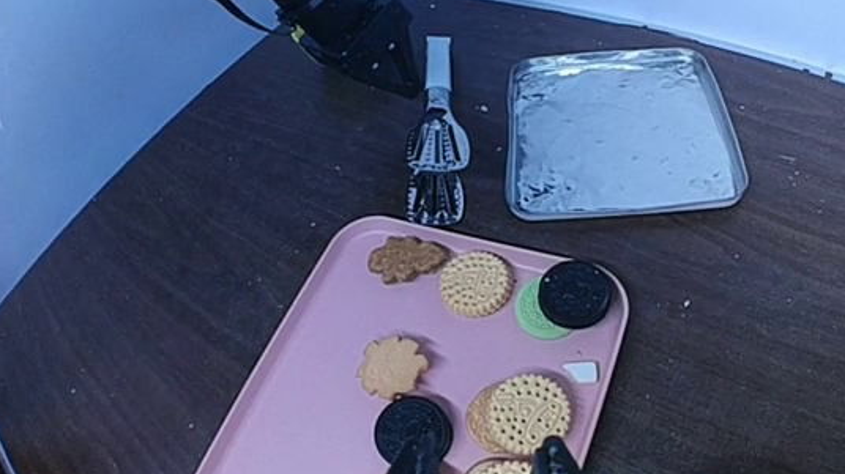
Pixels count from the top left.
Query: Relative to the brown flower cookie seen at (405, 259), is a rightward gripper move in the camera view a move toward or away from it?
Result: Away from
Query: Scanning this photo from bottom to top, which do you reach first, the black round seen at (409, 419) or the brown flower cookie?
Result: The black round
